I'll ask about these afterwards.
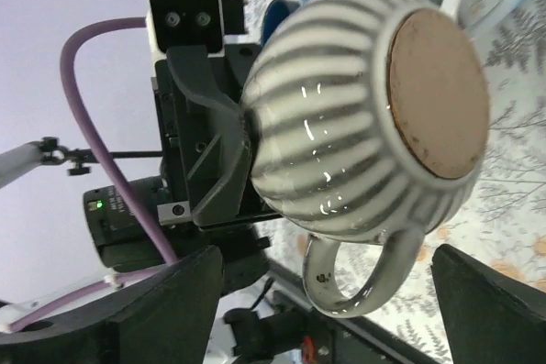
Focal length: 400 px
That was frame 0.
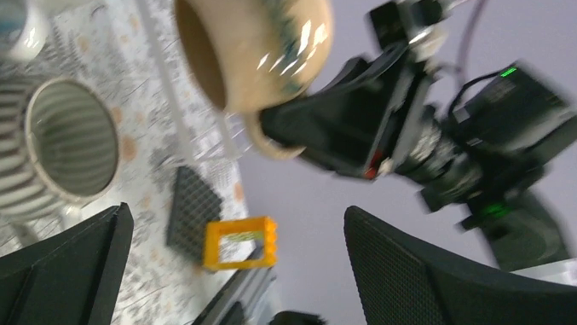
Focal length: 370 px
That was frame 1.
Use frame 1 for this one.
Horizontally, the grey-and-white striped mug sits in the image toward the left.
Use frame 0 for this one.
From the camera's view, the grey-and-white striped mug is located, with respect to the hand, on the right.
